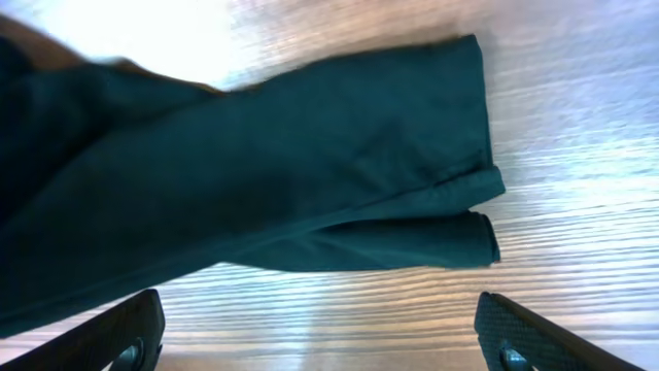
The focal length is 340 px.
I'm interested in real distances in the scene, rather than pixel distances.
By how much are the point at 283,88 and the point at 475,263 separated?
0.185m

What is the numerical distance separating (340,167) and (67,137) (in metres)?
0.205

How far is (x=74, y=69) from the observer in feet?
0.765

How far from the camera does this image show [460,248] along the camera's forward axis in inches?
9.36

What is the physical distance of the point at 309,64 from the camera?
0.210m

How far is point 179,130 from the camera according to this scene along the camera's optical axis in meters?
0.233

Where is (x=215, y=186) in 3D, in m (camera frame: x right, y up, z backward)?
(-0.082, -0.001, -0.247)

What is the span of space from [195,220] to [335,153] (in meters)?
0.122

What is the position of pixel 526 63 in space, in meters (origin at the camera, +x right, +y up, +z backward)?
(0.115, 0.070, -0.191)

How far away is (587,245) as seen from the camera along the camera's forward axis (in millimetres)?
242

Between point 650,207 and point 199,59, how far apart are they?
1.034 ft

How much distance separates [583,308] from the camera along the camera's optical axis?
27.0 cm

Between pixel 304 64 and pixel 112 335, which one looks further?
pixel 304 64

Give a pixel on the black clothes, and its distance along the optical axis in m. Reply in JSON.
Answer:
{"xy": [258, 196], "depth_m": 0.245}

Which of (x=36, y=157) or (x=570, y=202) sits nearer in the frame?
(x=570, y=202)

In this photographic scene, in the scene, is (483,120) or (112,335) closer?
(112,335)

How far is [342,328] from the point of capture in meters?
0.328

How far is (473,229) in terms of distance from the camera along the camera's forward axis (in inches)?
9.28
